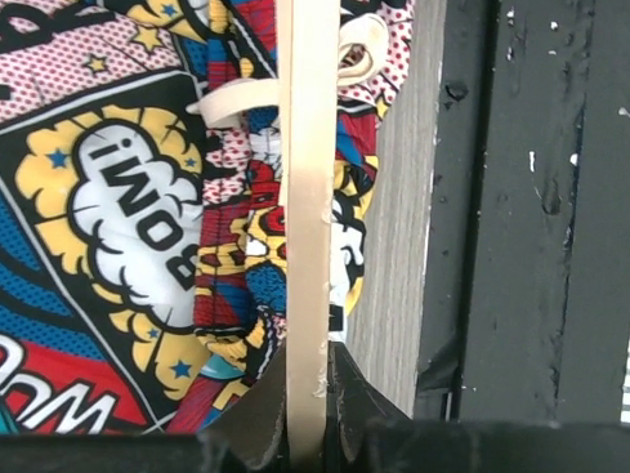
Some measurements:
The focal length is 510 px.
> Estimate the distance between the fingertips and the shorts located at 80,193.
approx. 19 cm
